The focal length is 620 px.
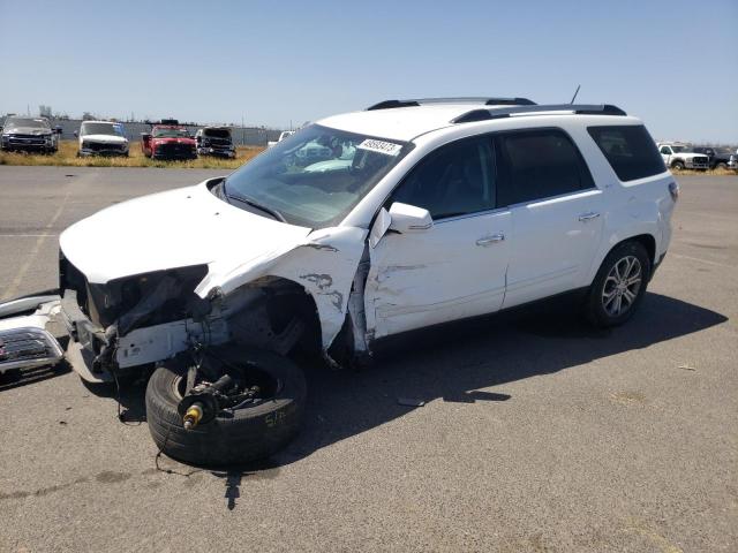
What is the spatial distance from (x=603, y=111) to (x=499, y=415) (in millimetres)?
3042

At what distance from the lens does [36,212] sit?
10.9 meters

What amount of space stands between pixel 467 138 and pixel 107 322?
2620 mm

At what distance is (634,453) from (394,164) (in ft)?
7.34

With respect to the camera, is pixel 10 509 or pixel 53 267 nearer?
pixel 10 509

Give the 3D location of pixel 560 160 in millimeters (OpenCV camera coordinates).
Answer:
(1504, -908, 4871)

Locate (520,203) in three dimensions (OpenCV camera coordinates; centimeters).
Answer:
(110, -53, 451)

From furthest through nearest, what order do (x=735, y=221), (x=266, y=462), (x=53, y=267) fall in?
(x=735, y=221) > (x=53, y=267) > (x=266, y=462)

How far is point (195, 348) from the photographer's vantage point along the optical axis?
3486 mm

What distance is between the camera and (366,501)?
299cm

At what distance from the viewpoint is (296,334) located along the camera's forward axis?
395 cm

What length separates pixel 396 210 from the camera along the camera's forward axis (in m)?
3.73

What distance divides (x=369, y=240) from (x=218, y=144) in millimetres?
31567

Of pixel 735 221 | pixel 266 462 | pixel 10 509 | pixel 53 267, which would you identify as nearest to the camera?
pixel 10 509

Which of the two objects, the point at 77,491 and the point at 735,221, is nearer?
the point at 77,491

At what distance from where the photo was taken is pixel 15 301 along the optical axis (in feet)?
14.3

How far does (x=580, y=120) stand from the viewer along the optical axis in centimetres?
509

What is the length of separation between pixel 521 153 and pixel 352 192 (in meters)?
1.47

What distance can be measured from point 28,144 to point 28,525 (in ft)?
89.6

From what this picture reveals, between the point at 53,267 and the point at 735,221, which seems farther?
the point at 735,221

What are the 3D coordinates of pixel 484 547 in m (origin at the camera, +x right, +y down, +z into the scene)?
(0.50, 1.18, 2.71)

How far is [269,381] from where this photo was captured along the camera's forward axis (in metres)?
3.65

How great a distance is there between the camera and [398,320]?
4.03 meters
